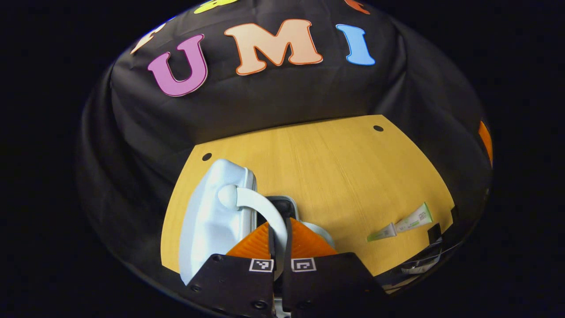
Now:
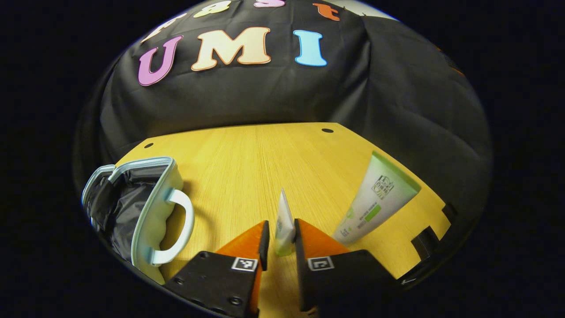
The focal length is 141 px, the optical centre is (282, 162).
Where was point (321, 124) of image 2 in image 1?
[370, 118]
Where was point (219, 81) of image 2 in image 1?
[273, 84]
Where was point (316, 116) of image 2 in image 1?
[365, 110]
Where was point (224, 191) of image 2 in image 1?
[328, 204]
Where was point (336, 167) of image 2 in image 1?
[392, 173]
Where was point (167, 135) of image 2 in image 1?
[222, 141]
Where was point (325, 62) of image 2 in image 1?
[373, 61]
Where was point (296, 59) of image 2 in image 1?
[348, 58]
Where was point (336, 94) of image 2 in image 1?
[382, 90]
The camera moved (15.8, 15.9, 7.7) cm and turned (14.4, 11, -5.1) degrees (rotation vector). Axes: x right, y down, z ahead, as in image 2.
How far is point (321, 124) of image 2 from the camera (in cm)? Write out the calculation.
In image 1: (370, 118)
Lens distortion: too large to triangulate
Estimated depth ≈ 66.2 cm
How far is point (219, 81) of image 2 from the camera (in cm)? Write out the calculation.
In image 1: (273, 84)
Lens distortion: too large to triangulate
Estimated depth ≈ 45.6 cm
